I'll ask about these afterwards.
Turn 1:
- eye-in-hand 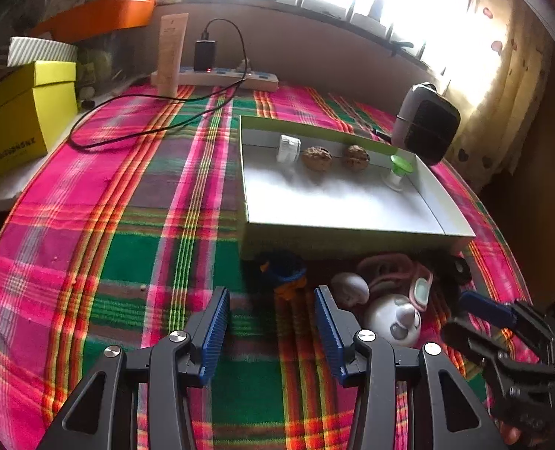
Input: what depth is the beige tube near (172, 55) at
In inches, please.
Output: 9.6in
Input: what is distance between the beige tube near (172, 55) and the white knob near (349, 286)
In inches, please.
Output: 14.4in
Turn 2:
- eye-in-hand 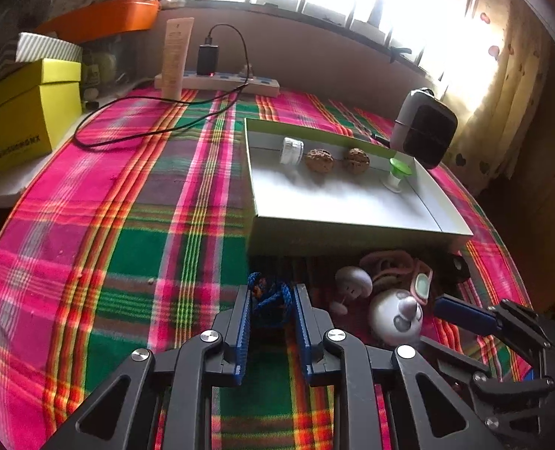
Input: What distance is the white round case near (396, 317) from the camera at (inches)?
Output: 4.7in
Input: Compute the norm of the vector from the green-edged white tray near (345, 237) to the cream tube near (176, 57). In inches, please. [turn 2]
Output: 13.6in
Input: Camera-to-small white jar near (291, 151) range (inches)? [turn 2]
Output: 8.4in
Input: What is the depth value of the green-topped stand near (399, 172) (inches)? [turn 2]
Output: 9.5in
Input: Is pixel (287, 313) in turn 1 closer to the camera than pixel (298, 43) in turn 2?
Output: Yes
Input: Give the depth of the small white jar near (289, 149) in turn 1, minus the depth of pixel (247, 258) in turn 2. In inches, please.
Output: 2.3in
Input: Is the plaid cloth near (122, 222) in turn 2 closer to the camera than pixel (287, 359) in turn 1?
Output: No
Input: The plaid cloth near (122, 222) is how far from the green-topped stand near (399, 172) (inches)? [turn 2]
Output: 11.1in
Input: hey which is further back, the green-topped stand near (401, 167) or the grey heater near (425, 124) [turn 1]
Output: The grey heater
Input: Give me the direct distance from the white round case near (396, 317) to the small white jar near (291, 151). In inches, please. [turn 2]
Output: 6.6in
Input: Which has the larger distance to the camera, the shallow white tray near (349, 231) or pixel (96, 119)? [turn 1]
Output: Pixel (96, 119)
